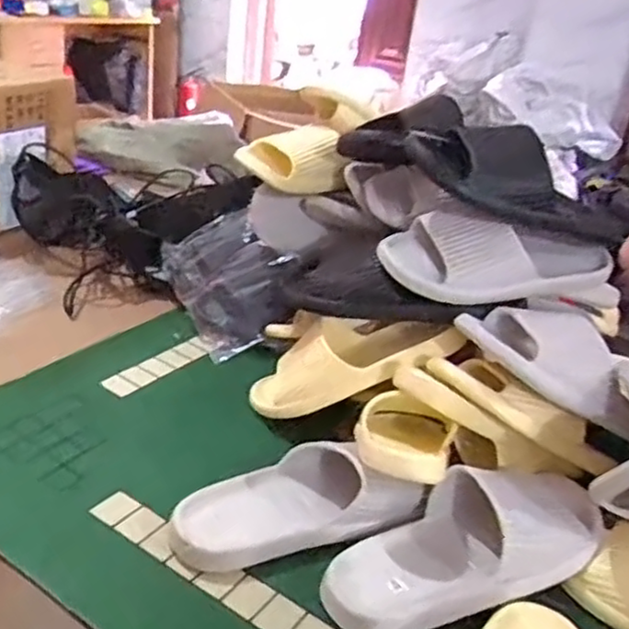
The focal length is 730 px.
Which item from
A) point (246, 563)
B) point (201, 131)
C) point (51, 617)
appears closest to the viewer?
point (51, 617)

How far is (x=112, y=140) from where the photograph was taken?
5.320ft

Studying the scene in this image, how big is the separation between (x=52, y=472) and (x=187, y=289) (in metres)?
0.40

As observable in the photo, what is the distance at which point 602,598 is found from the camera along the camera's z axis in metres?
0.63

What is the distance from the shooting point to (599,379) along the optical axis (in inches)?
27.11

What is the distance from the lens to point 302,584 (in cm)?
60.4

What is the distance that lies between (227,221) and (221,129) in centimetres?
63.7

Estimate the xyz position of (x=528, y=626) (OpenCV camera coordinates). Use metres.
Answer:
(0.171, 0.250, 0.577)

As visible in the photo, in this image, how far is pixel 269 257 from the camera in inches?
38.02

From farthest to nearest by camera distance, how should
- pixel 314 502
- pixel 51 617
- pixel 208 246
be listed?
pixel 208 246 → pixel 314 502 → pixel 51 617

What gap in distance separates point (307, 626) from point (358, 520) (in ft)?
0.36

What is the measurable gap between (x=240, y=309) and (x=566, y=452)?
0.44m

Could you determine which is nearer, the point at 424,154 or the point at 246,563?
the point at 246,563

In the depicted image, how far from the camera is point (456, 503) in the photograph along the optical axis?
25.61 inches

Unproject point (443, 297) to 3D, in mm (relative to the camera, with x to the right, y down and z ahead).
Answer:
(132, -17, 751)

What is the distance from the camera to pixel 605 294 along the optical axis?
906mm

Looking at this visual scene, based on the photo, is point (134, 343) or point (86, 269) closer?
point (134, 343)

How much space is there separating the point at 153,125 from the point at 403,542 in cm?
120.5

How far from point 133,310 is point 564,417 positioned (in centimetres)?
60.4

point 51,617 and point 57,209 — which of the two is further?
point 57,209

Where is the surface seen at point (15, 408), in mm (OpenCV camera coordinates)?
(-333, 105, 791)

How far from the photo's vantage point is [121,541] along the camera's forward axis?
621mm

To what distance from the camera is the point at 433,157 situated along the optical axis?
0.75 metres
